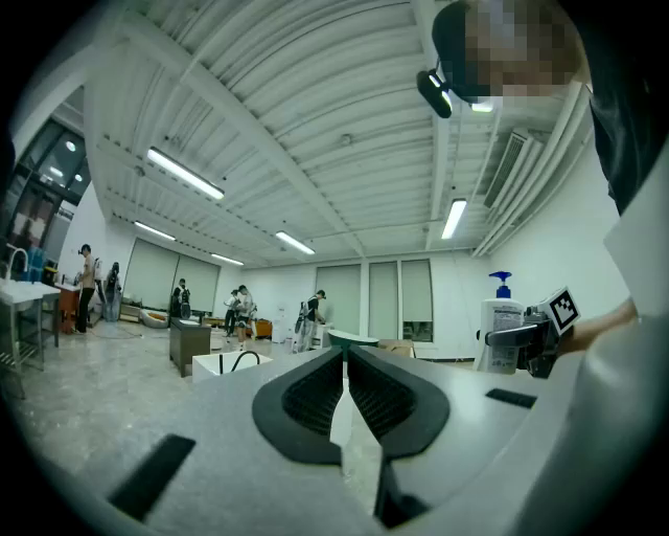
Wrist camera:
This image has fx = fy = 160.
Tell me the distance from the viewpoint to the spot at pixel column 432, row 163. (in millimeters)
about 1562 millimeters
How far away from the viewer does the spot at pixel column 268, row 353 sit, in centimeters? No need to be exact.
about 339 centimeters
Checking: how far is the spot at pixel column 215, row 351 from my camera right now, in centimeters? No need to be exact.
about 283 centimeters
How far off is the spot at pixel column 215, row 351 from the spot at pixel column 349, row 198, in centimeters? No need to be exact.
about 426 centimeters
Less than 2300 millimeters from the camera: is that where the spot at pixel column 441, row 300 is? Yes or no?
no
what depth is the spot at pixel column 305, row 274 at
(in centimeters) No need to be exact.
about 509 centimeters
